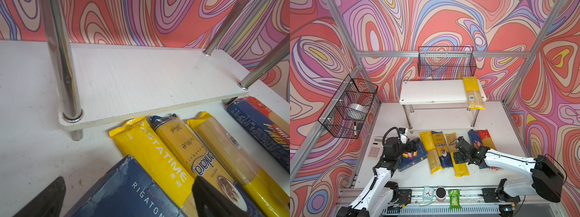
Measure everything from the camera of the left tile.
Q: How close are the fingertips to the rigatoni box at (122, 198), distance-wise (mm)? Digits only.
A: 68
